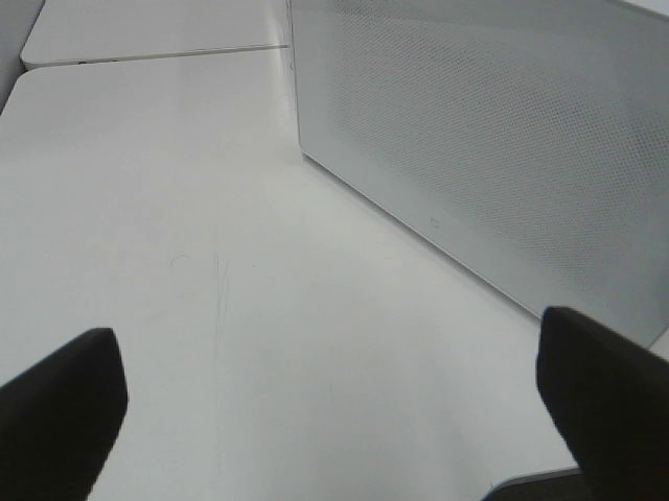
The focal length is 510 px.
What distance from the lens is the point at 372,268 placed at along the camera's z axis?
0.45 m

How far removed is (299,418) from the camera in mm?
362

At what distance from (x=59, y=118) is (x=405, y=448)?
51.8cm

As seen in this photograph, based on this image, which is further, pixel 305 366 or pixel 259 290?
pixel 259 290

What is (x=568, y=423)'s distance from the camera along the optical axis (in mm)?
110

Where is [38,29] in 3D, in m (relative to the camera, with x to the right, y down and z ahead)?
(-0.414, -0.279, 0.732)

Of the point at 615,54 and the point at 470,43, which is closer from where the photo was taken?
the point at 615,54

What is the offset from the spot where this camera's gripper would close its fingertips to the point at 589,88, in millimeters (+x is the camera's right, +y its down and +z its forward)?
(133, -104, 149)

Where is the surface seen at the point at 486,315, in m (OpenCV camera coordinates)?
(0.123, 0.071, 0.415)

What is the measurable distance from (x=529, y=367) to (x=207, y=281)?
265 mm

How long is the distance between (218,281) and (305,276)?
0.07 meters

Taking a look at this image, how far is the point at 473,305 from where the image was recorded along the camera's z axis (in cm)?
42.1

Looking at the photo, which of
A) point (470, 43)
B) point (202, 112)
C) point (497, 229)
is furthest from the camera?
point (202, 112)

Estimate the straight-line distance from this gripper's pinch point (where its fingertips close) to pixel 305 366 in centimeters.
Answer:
27.7

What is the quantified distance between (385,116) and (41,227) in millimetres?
334

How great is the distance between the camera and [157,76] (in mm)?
651

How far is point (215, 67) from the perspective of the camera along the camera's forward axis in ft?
2.18

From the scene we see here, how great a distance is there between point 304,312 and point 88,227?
0.743ft

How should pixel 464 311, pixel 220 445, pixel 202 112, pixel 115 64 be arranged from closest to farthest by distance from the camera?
pixel 220 445, pixel 464 311, pixel 202 112, pixel 115 64

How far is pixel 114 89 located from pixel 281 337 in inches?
16.15

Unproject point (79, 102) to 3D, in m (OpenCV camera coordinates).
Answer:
(-0.299, -0.148, 0.616)

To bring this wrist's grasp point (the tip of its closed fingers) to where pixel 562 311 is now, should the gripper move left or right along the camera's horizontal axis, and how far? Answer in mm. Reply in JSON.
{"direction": "right", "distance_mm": 51}

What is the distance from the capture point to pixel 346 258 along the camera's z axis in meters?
0.46

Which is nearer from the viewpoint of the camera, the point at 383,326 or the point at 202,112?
the point at 383,326

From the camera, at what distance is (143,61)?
67.5 cm

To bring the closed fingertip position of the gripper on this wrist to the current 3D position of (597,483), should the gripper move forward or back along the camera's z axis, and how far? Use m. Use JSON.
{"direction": "back", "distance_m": 0.020}

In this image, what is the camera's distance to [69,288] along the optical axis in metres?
0.44
